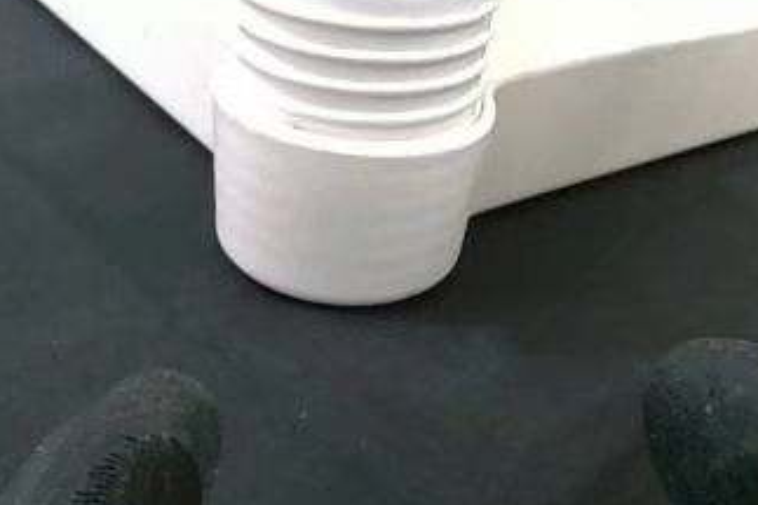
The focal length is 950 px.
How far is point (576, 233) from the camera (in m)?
0.239
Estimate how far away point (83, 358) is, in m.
0.179
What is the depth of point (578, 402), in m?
0.185
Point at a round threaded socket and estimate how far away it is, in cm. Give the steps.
Location: (350, 189)
Endpoints: (217, 192), (467, 205)
Size in the image = sqrt((467 - 217)**2 + (205 - 192)**2) = 250 px
Actual size ~ 5.1 cm
Depth = focal length * actual size / size in the image = 950 * 5.1 / 250 = 19.4 cm
